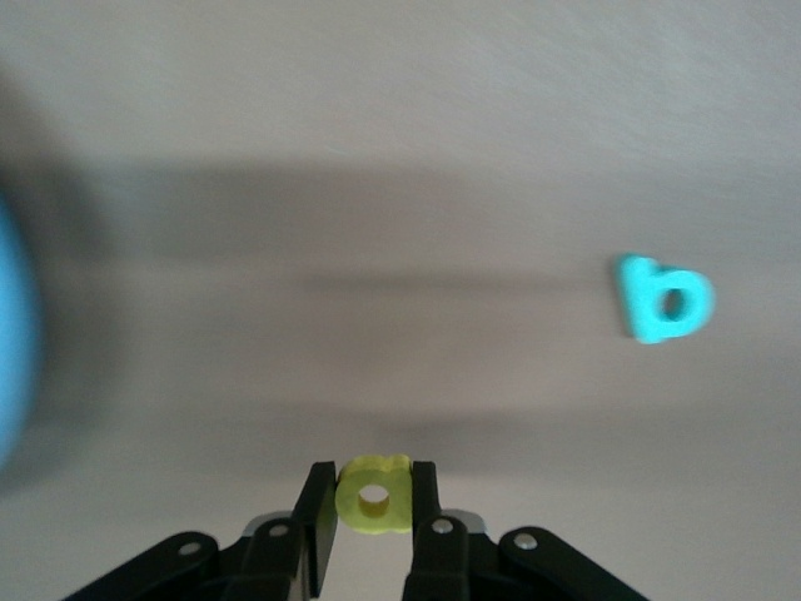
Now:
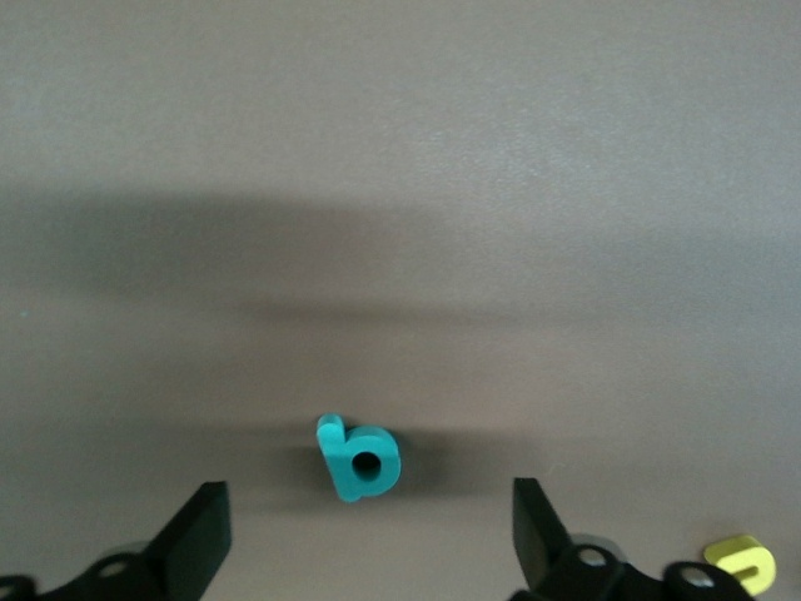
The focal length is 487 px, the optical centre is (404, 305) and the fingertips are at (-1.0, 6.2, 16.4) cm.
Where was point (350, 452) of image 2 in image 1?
[662, 288]
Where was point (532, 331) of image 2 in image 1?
out of view
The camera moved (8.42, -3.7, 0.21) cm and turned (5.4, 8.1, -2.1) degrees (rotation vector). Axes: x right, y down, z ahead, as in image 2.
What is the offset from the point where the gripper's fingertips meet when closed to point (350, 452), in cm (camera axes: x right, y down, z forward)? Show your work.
In image 1: (662, 288)
Lens distortion: small
With the camera's turn undone = (662, 288) rotated by (-5.4, -8.1, 2.1) degrees = (579, 341)
Parallax in x = 579 - 350 = 229 px
Pixels from centre = 579 - 404 = 175 px
Depth = (focal length * move right - pixels from centre * move ahead) / parallax = (487 * 8.42 - 175 * 0.21) / 229 = (4100.54 - 36.75) / 229 = 4063.79 / 229 = 17.7 cm
Right of the camera = (x - centre x) * depth / focal length = (350 - 404) * 17.7 / 487 = -2.0 cm
Down from the camera = (y - centre y) * depth / focal length = (452 - 305) * 17.7 / 487 = 5.3 cm
From the fingertips = (right, down, depth) - fingertips = (-2.0, 5.3, 17.7) - (-1.0, 6.2, 16.4) = (-1.0, -0.9, 1.3) cm
Between the fingers? maybe
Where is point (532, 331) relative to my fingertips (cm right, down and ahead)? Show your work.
In image 1: out of view, so can't triangulate
Depth by eye ~ 17.0 cm
Right of the camera = (x - centre x) * depth / focal length = (532 - 404) * 17.0 / 487 = 4.5 cm
Down from the camera = (y - centre y) * depth / focal length = (331 - 305) * 17.0 / 487 = 0.9 cm
From the fingertips = (right, down, depth) - fingertips = (4.5, 0.9, 17.0) - (-1.0, 6.2, 16.4) = (5.5, -5.3, 0.6) cm
Between the fingers? no
